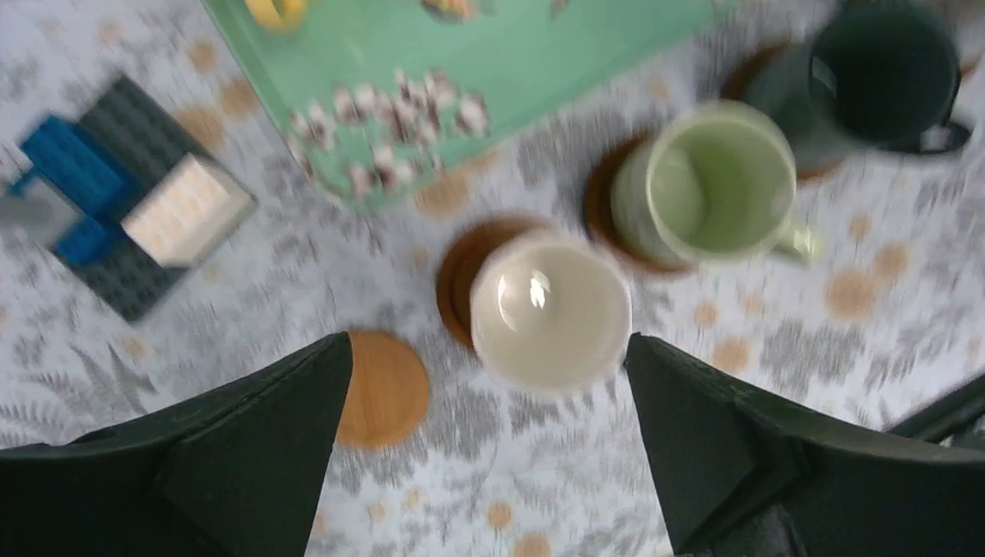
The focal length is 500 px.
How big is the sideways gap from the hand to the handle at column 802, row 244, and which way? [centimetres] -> right: 19cm
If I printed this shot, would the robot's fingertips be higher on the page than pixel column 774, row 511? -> yes
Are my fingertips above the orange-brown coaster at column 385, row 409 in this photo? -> yes
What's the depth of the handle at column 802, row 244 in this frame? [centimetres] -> 30cm
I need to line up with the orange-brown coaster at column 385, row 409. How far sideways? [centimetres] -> left: 8cm
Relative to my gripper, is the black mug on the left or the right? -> right
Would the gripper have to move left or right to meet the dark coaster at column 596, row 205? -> right
